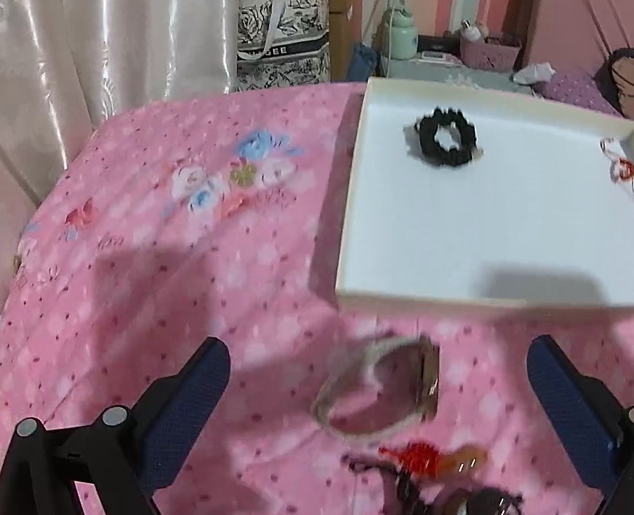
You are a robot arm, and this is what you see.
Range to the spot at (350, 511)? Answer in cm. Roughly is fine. Its depth is about 17cm.
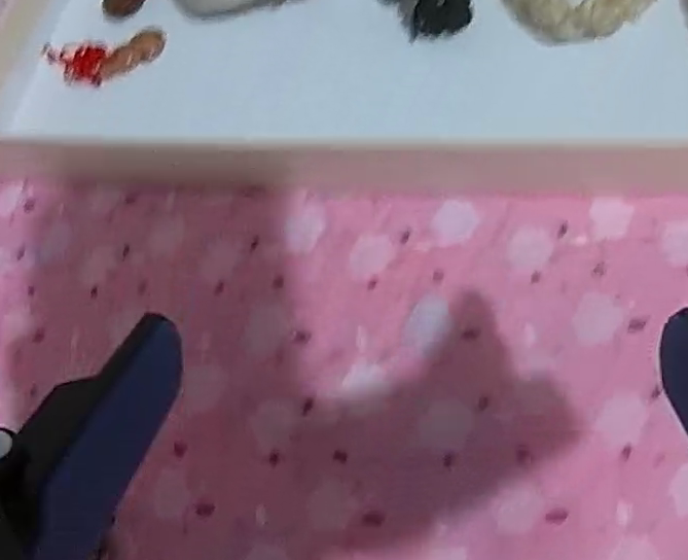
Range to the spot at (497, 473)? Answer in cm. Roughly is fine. Its depth is about 18cm.
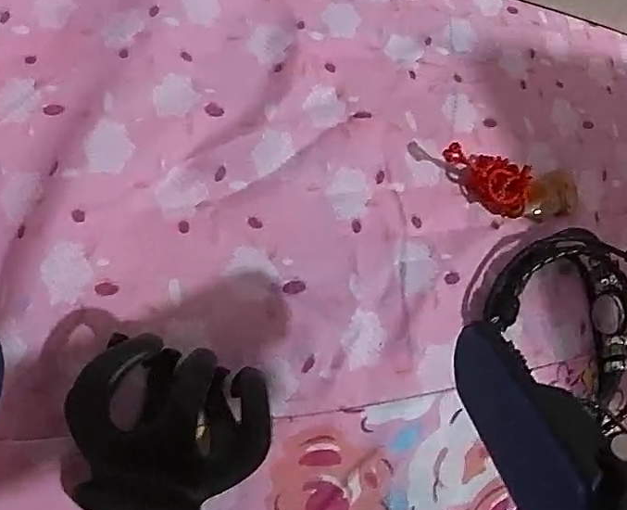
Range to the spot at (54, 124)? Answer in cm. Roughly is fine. Its depth is about 16cm.
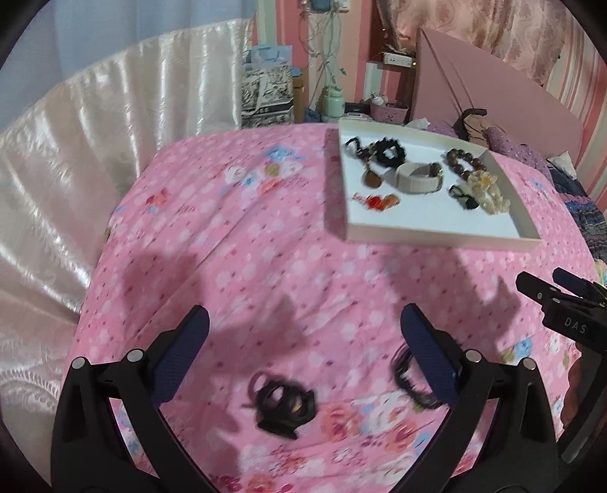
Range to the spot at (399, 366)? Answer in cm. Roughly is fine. Its depth is about 18cm.
